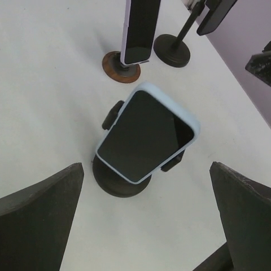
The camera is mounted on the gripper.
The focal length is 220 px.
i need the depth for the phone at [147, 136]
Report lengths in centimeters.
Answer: About 23.5 centimeters from the camera.
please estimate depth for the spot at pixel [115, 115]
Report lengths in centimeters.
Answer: Roughly 23.8 centimeters.
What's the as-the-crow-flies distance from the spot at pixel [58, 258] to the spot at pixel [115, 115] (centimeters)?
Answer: They're about 15.1 centimeters apart.
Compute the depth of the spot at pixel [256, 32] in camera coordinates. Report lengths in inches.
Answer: Roughly 25.7 inches.
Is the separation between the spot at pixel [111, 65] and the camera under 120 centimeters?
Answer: Yes
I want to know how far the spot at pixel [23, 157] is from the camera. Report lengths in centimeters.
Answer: I'd estimate 37.0 centimeters.
